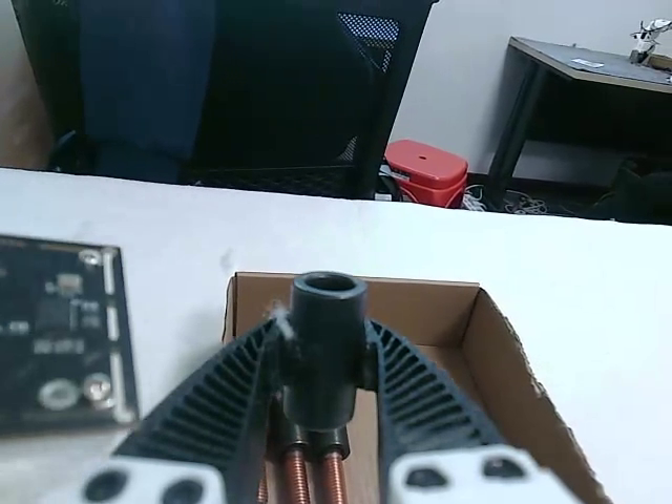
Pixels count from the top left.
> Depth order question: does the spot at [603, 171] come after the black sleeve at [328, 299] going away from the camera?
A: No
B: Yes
B
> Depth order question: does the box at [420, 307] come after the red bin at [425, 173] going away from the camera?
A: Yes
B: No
B
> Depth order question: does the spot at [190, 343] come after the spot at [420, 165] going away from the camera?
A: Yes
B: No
B
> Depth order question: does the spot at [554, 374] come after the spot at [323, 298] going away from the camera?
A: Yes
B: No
A
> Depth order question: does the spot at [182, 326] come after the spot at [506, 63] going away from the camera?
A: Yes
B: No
B
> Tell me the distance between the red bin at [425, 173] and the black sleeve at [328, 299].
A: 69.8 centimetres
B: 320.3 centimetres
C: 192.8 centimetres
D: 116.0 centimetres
D
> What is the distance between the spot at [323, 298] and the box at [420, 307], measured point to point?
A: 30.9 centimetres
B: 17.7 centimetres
B
